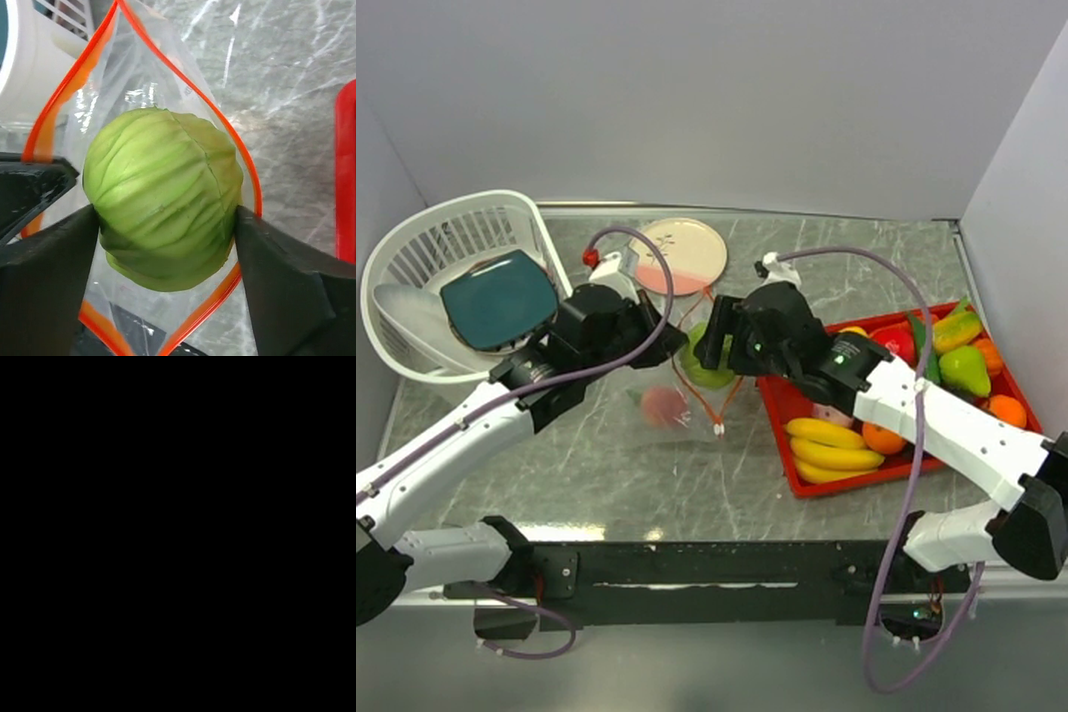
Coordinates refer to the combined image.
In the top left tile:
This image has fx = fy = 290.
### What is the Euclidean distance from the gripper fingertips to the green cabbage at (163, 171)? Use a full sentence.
The straight-line distance between the gripper tips and the green cabbage at (163, 171) is 0.035 meters.

